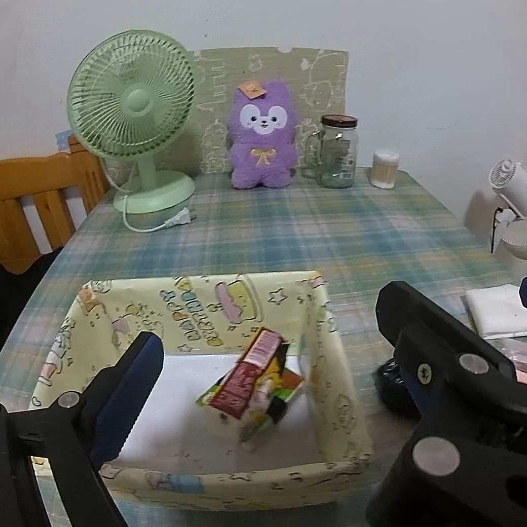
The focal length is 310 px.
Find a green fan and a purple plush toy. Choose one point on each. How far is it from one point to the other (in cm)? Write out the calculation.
Green fan: at (130, 94), depth ≈ 38.6 cm
Purple plush toy: at (263, 124), depth ≈ 56.9 cm
Offset in the image plane ≈ 19.1 cm
Depth offset = 56.9 - 38.6 = 18.3 cm
Total distance = √(offset in the image plane² + depth offset²) = √(19.1² + 18.3²) = 26.5 cm
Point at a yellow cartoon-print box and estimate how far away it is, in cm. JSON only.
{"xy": [195, 314], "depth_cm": 24.6}
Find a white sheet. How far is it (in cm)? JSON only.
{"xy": [170, 438], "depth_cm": 20.9}
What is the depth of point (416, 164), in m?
0.743
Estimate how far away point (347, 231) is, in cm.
48.5
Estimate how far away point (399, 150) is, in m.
0.718
